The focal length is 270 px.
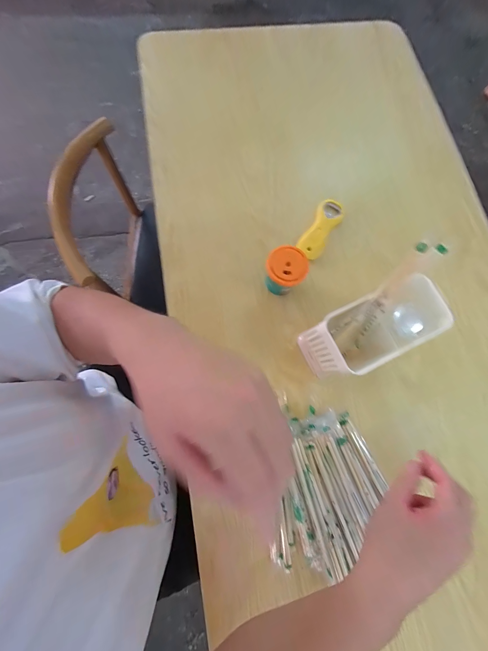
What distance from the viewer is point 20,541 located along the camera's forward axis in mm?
184

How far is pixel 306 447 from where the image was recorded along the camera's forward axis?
37.9cm

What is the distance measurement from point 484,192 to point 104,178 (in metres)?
1.920

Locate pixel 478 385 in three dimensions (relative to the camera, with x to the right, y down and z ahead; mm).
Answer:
(393, 100, 454)

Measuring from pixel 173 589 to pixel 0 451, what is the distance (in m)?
0.474

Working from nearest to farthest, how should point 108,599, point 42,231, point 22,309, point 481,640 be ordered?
1. point 108,599
2. point 22,309
3. point 481,640
4. point 42,231

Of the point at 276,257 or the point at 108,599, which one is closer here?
the point at 108,599

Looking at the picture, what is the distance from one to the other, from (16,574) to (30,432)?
3.65 inches

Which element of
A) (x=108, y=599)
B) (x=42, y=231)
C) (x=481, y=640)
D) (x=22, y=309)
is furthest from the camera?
(x=42, y=231)

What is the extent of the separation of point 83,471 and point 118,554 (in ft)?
0.286

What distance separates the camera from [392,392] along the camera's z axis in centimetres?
47.6

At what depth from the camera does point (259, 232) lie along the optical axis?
0.472m

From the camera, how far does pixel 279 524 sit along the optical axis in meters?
0.380

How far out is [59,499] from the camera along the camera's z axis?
221 millimetres

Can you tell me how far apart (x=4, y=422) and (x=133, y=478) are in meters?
0.175

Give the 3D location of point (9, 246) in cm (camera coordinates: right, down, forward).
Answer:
(-105.7, -35.6, 121.9)

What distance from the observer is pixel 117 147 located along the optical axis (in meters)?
1.243

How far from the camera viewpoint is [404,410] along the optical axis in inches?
18.51

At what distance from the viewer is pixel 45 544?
0.197 m

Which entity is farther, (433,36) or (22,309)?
(433,36)

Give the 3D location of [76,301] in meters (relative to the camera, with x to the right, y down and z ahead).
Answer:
(-0.189, -0.027, 0.305)

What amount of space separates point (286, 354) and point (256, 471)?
273 millimetres

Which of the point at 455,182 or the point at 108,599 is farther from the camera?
the point at 455,182
